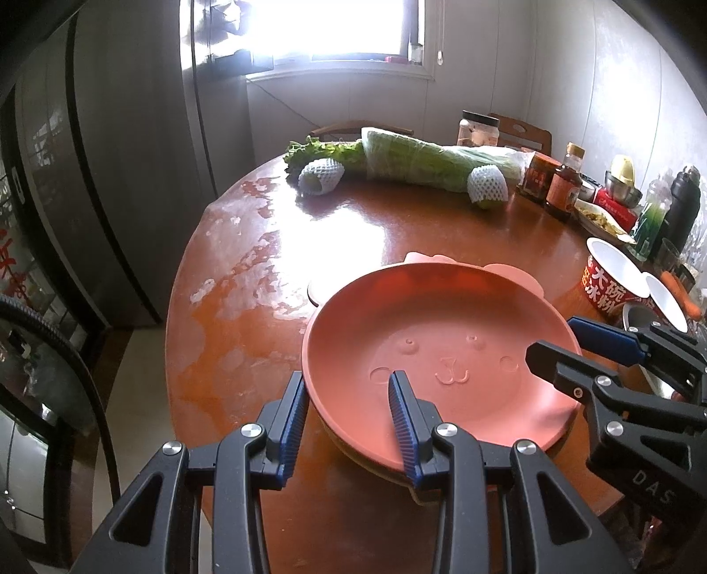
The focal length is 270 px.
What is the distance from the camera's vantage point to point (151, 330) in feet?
3.61

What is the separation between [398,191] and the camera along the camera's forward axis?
382 millimetres

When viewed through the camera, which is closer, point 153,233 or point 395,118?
point 153,233

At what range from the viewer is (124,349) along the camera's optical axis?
101.2 cm

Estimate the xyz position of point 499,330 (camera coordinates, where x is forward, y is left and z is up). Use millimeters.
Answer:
(157, -97, -14)

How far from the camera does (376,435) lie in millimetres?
112

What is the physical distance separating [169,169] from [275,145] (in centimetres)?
69.3

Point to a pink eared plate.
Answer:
(424, 257)

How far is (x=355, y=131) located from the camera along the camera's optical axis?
3.543 feet

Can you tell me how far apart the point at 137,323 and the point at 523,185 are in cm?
160.5

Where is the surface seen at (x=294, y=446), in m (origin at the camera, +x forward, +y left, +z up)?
(0.086, 0.020, -0.049)

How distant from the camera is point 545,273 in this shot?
0.853ft

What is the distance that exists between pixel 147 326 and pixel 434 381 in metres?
1.44

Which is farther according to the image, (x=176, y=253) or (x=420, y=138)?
(x=420, y=138)

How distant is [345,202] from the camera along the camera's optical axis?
351 mm

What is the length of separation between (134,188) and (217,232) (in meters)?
0.69

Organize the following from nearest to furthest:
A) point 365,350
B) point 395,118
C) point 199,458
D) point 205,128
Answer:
1. point 199,458
2. point 365,350
3. point 205,128
4. point 395,118

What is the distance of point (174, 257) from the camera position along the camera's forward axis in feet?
2.75
